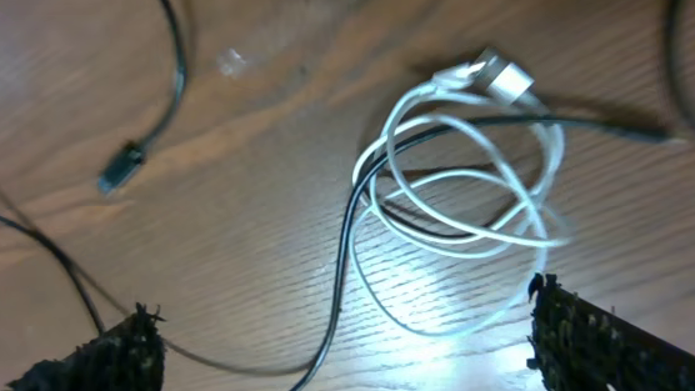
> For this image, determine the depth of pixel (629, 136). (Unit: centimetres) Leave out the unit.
18.8
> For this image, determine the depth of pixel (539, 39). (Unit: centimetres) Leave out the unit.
18.5
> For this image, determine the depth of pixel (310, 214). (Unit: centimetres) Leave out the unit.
23.5
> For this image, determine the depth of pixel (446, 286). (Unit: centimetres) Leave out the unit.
23.1
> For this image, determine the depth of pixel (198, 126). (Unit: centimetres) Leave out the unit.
23.3
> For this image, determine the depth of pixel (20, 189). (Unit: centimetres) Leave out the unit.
27.5
